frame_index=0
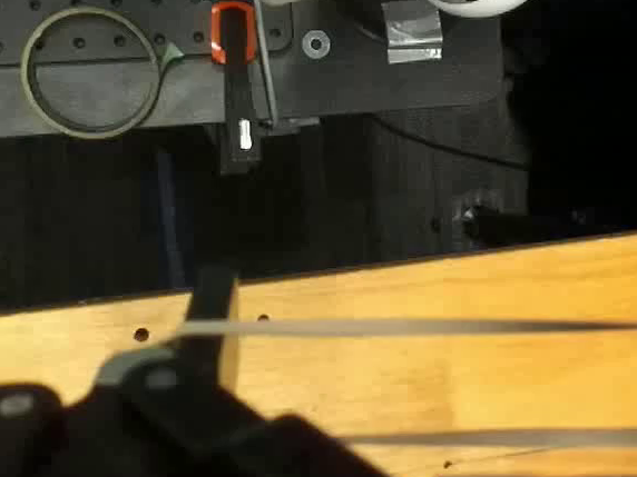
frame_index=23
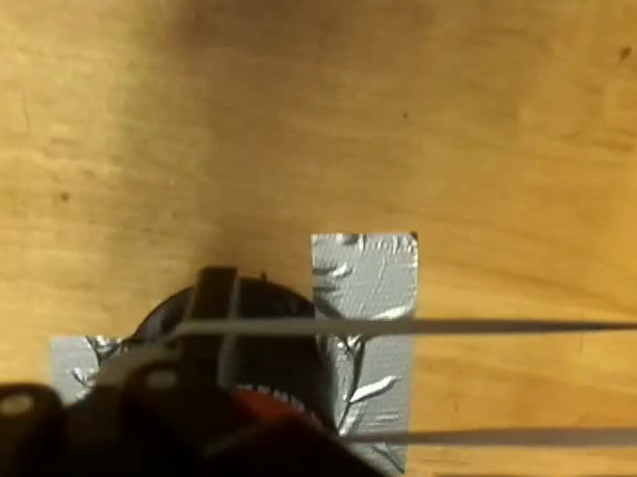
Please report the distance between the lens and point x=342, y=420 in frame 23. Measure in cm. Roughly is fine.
Roughly 39 cm from the viewpoint.
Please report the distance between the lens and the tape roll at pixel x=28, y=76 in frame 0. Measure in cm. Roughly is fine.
About 49 cm from the camera.
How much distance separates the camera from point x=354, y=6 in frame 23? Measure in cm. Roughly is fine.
33 cm or so.
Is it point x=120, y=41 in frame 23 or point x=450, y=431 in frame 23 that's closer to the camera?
I'd say point x=120, y=41 in frame 23.
